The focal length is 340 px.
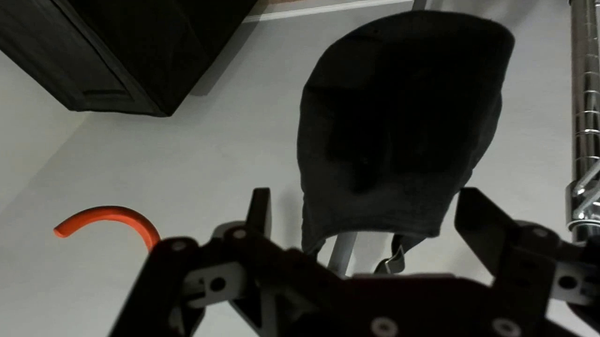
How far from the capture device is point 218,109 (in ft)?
3.57

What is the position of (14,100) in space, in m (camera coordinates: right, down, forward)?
(-0.968, -0.230, 1.157)

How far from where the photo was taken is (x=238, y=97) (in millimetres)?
1087

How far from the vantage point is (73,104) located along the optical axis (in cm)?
114.4

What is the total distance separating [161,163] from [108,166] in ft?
0.72

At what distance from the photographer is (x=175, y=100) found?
99.1cm

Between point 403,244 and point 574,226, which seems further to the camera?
point 574,226

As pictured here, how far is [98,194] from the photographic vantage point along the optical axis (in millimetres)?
1032

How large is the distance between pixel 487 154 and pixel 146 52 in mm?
851

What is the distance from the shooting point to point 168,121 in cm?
114.3

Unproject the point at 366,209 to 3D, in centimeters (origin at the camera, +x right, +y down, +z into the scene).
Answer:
(3.6, 2.2, 18.9)

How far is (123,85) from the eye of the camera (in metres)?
0.95

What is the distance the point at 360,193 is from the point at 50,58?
1.17 m

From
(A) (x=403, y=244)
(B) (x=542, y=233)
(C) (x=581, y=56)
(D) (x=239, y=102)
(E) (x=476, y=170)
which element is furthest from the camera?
(D) (x=239, y=102)

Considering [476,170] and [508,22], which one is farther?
[508,22]

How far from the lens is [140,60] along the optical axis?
2.911ft

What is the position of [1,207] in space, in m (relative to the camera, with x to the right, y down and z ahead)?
(-1.019, 0.131, 1.165)

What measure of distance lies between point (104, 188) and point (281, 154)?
22.80 inches

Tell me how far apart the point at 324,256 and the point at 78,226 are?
1.374ft

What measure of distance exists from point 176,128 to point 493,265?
1089 millimetres

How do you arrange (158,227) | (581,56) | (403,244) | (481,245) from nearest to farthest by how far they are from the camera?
(481,245) → (403,244) → (581,56) → (158,227)

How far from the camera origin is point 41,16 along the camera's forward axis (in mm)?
853
